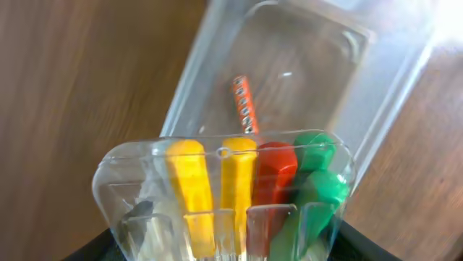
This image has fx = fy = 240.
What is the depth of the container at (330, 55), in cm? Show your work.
Physical size: about 27.8 cm
Edges: (195, 42), (407, 95)
Apparent size = sqrt((407 - 195)^2 + (95 - 42)^2) = 219 px
Depth = focal length * physical size / apparent size = 240 * 27.8 / 219 = 30.5 cm
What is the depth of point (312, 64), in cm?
29.7
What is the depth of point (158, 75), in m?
0.32
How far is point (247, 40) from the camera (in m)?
0.30
